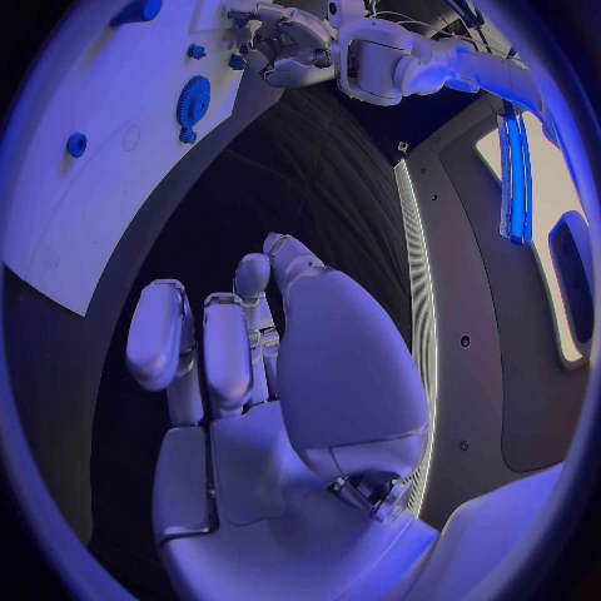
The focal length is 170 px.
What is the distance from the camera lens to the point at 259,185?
73.8 cm

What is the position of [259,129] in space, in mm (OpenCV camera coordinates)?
(-215, -816, 800)

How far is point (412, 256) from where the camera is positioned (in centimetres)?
161.1

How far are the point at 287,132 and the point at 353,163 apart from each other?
74.9cm

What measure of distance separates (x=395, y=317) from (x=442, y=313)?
592 mm

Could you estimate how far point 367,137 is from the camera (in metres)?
1.91

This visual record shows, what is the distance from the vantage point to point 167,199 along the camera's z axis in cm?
23.0

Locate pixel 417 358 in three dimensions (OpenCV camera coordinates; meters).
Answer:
(1.063, 0.412, 1.211)

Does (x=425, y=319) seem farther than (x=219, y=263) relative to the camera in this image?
Yes

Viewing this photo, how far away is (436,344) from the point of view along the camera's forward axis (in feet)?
3.91

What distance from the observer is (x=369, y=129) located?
2077 mm

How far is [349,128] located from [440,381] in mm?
2358

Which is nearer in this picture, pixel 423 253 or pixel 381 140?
pixel 423 253

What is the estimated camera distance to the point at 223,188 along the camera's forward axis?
0.64 metres

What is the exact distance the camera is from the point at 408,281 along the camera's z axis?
59.78 inches

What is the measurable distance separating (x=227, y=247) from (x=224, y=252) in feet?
0.07

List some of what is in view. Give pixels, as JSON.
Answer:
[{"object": "gear", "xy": [192, 100]}, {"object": "board", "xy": [88, 202]}]

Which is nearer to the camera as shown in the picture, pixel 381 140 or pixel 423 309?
pixel 423 309
